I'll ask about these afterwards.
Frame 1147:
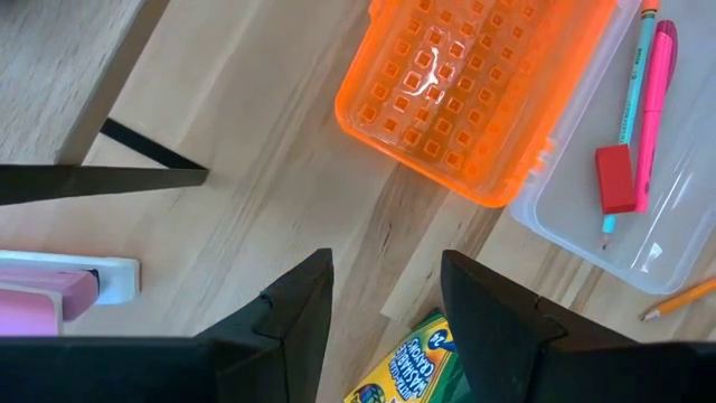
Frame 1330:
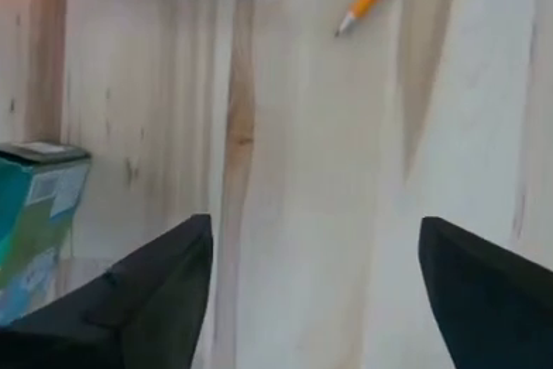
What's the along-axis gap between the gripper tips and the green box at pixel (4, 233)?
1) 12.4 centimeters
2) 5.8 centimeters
2
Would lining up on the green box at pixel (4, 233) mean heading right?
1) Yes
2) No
2
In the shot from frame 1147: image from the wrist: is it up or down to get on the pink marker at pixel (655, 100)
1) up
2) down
1
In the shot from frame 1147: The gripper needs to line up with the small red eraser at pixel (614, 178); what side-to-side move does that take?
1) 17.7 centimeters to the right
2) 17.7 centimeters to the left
1
